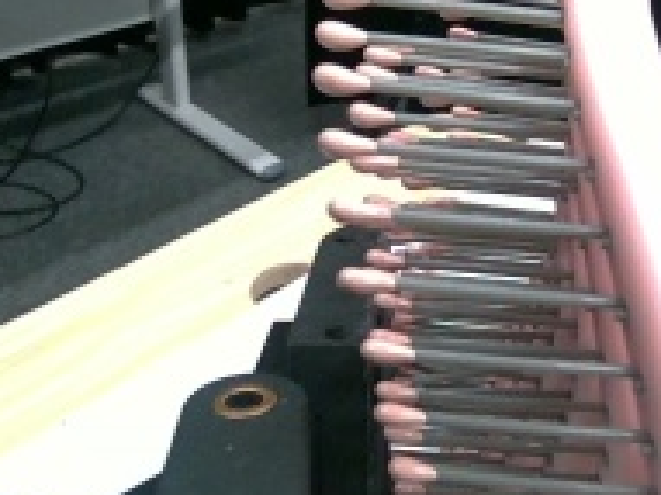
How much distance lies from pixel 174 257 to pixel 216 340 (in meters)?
0.099

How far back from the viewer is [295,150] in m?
1.787

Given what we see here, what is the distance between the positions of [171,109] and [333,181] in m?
1.418

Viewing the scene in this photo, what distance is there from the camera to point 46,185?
166.8 centimetres

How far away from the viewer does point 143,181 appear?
168.3cm

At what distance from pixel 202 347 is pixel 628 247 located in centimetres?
34.3

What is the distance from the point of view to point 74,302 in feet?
1.459

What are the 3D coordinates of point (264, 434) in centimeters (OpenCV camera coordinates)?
(-0.6, 1.7, 6.8)

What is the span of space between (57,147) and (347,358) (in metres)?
1.818

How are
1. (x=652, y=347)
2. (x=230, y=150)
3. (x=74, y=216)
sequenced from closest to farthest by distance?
(x=652, y=347)
(x=74, y=216)
(x=230, y=150)

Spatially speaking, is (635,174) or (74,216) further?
(74,216)

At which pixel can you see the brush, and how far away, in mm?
[641,250], 63 mm

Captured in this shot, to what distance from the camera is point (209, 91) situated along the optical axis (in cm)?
199.5

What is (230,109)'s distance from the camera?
1.935 m

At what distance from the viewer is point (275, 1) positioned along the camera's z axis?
7.837 ft

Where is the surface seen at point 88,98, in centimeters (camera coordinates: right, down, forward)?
(-59.3, -37.1, 195.2)

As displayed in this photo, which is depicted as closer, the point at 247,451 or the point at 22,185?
the point at 247,451

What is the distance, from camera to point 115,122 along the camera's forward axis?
73.24 inches
